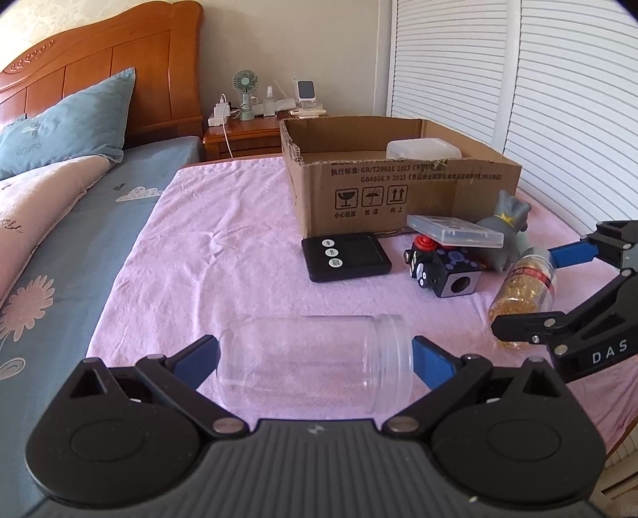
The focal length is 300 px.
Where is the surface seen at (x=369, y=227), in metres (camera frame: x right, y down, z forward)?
(0.050, -0.037, 0.273)

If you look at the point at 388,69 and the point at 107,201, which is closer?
the point at 107,201

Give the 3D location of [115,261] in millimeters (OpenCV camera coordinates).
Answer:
(-311, -8, 389)

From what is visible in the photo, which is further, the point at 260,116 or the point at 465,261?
the point at 260,116

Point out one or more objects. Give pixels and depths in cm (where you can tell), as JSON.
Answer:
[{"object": "clear flat case", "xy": [455, 230]}, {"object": "empty clear jar", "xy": [315, 358]}, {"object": "dark cube toy", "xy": [443, 271], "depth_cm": 20.7}, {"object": "open cardboard box", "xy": [399, 191], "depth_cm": 25.4}, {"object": "white container", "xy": [422, 148], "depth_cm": 33.0}, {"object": "black timer", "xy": [345, 257], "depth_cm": 24.4}]

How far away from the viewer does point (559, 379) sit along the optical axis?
0.210ft

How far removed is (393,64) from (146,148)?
3.594 feet

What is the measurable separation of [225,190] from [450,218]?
0.898 ft

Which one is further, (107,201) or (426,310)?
(107,201)

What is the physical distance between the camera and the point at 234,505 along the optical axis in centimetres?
3.7

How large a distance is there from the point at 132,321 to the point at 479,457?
0.767 ft

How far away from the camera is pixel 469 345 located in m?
0.182

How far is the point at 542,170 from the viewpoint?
0.499 meters

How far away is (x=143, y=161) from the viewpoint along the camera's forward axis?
751 mm

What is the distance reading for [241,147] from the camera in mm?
897

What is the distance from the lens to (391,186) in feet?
0.816

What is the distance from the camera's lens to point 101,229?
46.5 centimetres

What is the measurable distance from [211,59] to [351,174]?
3.863 feet
